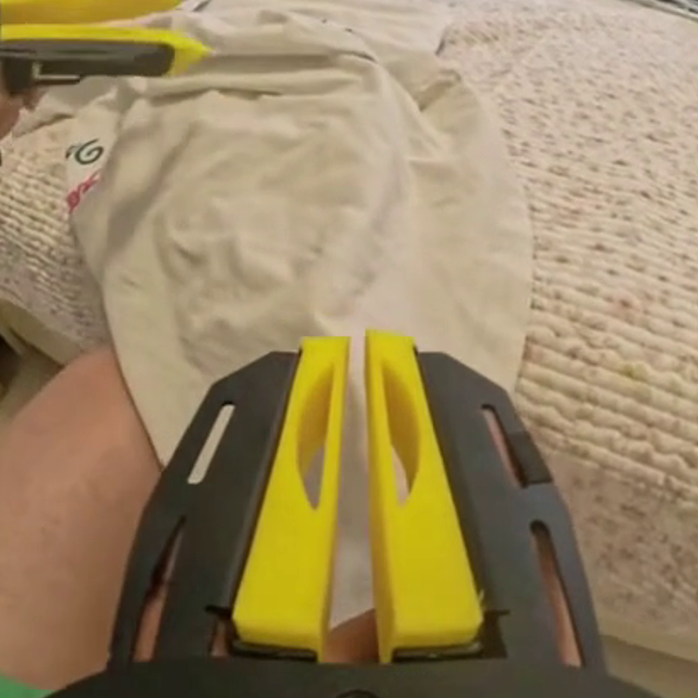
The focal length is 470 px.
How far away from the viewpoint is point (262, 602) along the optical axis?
0.203ft

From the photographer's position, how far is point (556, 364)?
23.3cm

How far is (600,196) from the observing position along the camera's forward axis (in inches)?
11.71

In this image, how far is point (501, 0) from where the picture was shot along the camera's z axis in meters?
0.72

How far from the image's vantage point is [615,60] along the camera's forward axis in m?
0.48

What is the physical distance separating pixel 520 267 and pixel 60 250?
0.40 metres

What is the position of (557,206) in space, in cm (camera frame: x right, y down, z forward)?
(14.1, -9.6, 29.4)

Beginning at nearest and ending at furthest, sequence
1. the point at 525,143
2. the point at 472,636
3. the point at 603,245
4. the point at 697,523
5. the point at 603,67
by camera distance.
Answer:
the point at 472,636 → the point at 697,523 → the point at 603,245 → the point at 525,143 → the point at 603,67

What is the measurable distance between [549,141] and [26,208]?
0.51 m

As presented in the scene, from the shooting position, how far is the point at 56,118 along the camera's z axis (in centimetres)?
48.1

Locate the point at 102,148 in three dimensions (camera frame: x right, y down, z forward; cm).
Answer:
(-23.9, -19.3, 40.3)

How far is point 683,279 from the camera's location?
240mm

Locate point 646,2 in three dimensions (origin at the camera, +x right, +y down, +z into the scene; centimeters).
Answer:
(61.3, -72.0, 71.3)

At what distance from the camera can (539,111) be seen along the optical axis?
38.5 centimetres

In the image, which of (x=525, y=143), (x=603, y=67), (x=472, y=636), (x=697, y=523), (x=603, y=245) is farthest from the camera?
(x=603, y=67)

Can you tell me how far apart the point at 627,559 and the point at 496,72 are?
1.578ft

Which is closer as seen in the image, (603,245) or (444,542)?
(444,542)

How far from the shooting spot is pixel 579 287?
0.25 meters

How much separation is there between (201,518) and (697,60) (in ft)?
2.69

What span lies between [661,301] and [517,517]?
0.23m

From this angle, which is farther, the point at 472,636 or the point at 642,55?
the point at 642,55

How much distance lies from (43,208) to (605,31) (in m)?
0.80

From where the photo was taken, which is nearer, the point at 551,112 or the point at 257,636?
the point at 257,636
